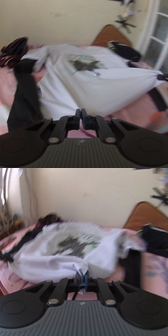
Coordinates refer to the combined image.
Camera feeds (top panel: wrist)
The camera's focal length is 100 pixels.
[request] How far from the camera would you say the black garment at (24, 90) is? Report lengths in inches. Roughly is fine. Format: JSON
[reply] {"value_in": 9}
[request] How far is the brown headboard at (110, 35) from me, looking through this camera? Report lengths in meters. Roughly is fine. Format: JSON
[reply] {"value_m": 0.66}
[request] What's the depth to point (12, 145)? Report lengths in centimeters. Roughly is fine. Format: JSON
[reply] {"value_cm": 4}
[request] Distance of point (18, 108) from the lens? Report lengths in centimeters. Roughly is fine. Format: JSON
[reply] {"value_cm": 19}
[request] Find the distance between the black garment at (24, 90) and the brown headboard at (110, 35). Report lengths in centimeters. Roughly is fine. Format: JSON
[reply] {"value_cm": 69}
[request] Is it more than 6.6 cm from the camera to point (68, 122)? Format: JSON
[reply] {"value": true}
